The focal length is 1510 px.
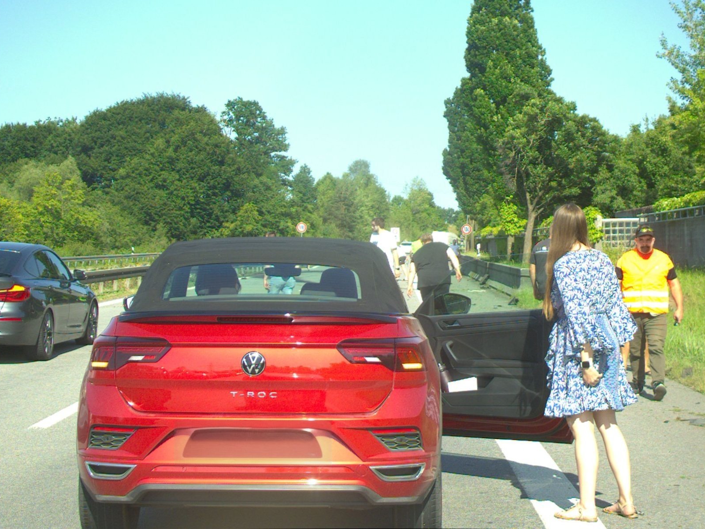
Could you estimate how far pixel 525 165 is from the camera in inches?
2141

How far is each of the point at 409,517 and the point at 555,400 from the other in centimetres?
179

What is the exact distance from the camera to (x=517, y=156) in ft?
182

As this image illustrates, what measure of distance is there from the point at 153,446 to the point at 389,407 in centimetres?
109

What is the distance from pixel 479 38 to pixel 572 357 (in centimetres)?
5743

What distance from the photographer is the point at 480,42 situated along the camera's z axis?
212 ft

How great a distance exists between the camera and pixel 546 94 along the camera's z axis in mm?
54929

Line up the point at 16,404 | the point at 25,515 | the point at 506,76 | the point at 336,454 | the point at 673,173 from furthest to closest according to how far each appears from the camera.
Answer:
the point at 506,76, the point at 673,173, the point at 16,404, the point at 25,515, the point at 336,454

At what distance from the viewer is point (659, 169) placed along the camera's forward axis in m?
51.8

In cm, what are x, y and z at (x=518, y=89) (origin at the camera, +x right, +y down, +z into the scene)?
(700, -730, 6341)

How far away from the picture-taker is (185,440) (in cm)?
683

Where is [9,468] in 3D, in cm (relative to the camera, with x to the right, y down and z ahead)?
(-229, 135, 1008)

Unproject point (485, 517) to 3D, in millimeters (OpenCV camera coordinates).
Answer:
(743, 1404, 8425)

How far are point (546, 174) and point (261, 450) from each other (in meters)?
48.7

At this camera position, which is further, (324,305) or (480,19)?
(480,19)

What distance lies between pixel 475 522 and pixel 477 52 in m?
57.9

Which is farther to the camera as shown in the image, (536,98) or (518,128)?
(518,128)

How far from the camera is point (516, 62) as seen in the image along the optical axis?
208 feet

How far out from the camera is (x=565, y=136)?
54619mm

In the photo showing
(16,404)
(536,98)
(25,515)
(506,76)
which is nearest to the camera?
(25,515)

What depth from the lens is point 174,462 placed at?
6.83 metres

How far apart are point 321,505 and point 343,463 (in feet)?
0.70

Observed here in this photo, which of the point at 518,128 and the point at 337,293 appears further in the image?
the point at 518,128
